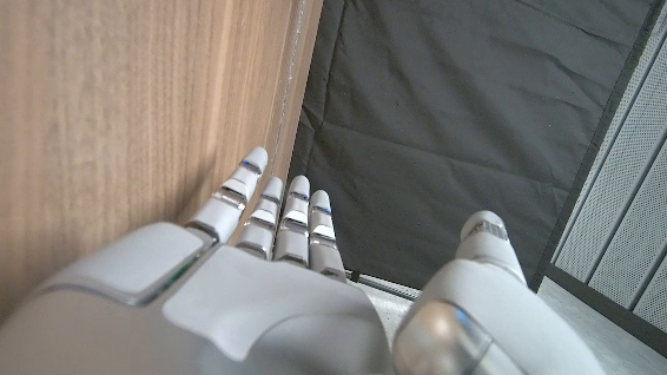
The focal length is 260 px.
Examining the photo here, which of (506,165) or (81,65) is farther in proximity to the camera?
(506,165)

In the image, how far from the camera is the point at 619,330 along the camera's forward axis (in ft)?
4.05

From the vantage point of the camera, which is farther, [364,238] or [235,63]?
[364,238]

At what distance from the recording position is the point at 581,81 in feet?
2.45

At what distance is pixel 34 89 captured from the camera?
0.07 meters

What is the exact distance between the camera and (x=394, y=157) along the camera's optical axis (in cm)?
72.6

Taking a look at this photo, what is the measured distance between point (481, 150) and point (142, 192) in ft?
2.66

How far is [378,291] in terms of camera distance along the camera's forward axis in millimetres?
830

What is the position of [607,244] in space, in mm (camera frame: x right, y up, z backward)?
(1353, -265, -1341)

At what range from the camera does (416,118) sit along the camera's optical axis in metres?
0.71

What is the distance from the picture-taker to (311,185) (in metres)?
0.72

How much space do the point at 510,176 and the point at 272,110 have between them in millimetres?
733

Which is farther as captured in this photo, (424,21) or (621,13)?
(621,13)

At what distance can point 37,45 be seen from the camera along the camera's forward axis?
0.06 m

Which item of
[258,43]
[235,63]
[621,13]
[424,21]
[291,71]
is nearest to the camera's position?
[235,63]

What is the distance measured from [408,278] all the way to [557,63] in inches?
26.74

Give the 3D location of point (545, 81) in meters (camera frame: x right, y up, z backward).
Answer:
(0.564, 0.259, -0.734)

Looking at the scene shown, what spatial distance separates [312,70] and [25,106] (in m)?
0.64

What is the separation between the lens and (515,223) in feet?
2.65

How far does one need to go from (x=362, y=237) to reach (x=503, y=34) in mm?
609

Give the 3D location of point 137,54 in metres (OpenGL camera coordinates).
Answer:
(-0.074, 0.046, -0.098)

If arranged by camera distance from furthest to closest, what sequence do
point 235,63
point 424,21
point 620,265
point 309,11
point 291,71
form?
point 620,265 → point 424,21 → point 309,11 → point 291,71 → point 235,63

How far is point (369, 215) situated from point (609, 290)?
1.42 m
